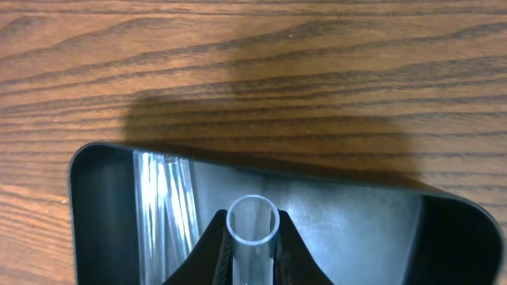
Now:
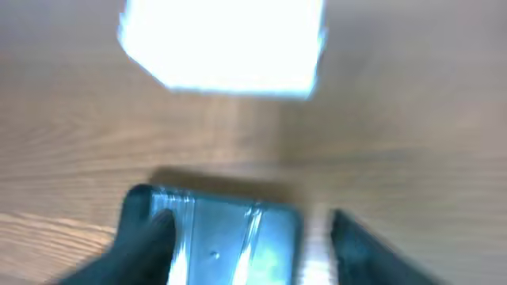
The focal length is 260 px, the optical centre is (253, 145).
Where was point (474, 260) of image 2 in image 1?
out of view
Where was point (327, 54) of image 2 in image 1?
out of view
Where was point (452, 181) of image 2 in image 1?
out of view
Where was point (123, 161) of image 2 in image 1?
[72, 90]
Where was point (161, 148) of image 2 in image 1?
[133, 61]
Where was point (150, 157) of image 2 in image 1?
[116, 79]
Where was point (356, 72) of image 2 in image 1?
out of view
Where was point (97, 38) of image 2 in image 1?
out of view
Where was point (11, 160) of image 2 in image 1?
out of view
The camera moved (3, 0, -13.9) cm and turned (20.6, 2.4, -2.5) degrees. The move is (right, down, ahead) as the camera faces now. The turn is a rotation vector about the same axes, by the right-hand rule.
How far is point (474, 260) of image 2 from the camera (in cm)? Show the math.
Match in image 1: out of view, so can't triangulate
Estimated depth ≈ 22.8 cm
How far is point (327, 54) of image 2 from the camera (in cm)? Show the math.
Match in image 1: out of view, so can't triangulate
Estimated depth ≈ 28.2 cm
